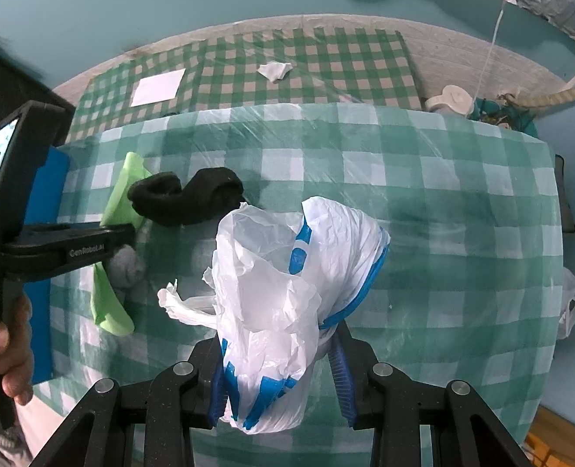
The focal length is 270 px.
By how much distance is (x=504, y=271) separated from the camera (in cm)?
18.0

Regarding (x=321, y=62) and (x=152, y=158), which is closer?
(x=152, y=158)

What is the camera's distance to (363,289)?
0.095 meters

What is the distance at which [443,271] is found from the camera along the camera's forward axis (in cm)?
19.1

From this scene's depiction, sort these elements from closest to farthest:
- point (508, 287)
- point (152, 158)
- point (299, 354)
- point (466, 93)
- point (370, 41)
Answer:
point (299, 354), point (508, 287), point (152, 158), point (370, 41), point (466, 93)

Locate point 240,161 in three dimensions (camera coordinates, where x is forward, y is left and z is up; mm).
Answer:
(228, 41, 63)

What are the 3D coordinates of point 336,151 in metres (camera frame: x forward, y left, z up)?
(0.219, -0.042, 0.070)

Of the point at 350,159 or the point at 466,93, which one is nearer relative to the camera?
the point at 350,159

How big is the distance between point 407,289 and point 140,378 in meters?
0.258

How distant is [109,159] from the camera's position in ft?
0.826

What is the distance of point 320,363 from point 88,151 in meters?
0.355

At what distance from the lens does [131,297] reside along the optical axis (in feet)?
0.725

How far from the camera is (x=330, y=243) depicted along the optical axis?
97 millimetres

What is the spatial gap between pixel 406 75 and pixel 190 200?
657 mm

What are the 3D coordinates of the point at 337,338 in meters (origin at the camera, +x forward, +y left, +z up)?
(0.096, -0.019, -0.040)

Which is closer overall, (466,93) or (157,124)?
(157,124)

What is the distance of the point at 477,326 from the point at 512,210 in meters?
0.113

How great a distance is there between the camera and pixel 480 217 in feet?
0.629

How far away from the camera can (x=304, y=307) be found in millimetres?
79

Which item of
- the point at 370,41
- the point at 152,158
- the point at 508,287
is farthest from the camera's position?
the point at 370,41

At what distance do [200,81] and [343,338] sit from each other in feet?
2.471

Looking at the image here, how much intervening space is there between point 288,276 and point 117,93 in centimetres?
101.3

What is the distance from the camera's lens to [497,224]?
188 mm
